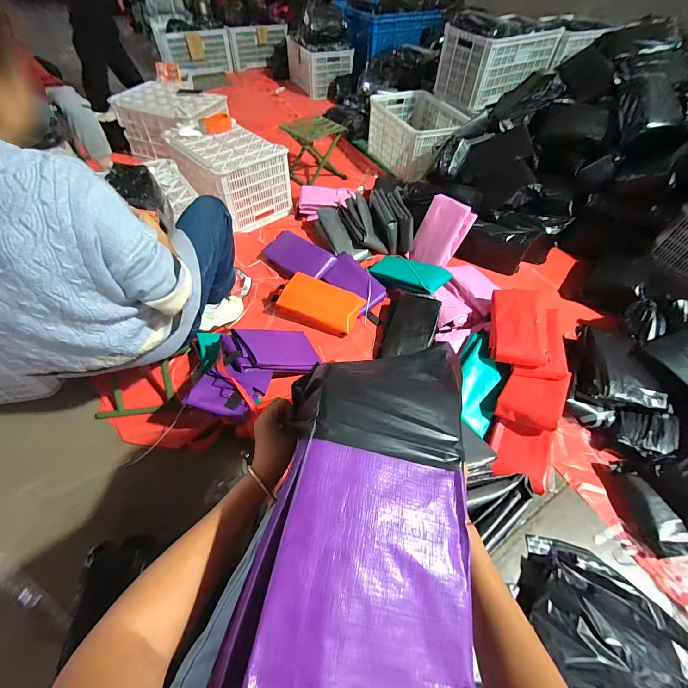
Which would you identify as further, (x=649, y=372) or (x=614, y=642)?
(x=649, y=372)

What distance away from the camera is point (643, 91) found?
55.81 inches

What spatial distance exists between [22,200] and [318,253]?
3.491ft

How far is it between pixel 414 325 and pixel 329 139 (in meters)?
1.322

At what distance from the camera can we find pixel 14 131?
479 mm

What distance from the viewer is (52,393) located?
3.552 ft

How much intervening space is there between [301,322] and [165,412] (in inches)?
22.23

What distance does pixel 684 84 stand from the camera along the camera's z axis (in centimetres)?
147.0

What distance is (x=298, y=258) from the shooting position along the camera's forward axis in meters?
1.453

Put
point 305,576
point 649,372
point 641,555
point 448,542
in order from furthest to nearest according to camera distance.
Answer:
point 649,372
point 641,555
point 448,542
point 305,576

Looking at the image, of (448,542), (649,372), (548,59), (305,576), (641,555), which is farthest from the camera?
(548,59)

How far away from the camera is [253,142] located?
5.227 ft

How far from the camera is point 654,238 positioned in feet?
4.931

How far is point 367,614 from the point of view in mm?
276

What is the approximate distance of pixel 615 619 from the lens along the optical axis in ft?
2.512

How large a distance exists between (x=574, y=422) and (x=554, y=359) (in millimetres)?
219

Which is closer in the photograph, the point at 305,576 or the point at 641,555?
the point at 305,576

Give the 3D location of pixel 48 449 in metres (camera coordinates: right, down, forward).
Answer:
(-0.902, 0.322, 0.999)

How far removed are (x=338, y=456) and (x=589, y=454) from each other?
1082mm

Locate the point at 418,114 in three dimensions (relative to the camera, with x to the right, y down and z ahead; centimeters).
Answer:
(48.4, -150.7, 215.1)

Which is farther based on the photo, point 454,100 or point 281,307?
point 454,100

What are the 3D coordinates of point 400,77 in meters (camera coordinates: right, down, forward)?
(0.396, -1.871, 2.305)

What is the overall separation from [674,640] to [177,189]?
2.001 meters
